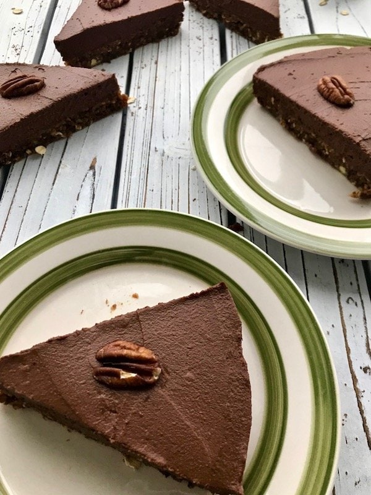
the pecan garnish at (126, 365) z distance from camera	32.7 cm
the spot at pixel (81, 169) distance to camera	46.8 cm
viewer distance to the spot at pixel (216, 270)	37.6 cm
the spot at pixel (182, 325) depth from viewpoint	34.5 cm
the spot at pixel (153, 401) camera depth	32.6 cm
